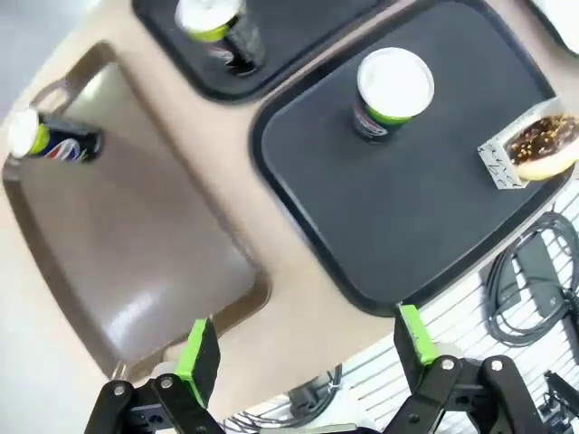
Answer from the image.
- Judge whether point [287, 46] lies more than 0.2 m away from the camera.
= Yes.
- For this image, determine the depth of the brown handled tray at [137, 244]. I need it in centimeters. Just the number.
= 35.9
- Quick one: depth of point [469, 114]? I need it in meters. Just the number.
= 0.303
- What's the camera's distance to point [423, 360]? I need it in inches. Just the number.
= 3.8
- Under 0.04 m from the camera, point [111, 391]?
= No.
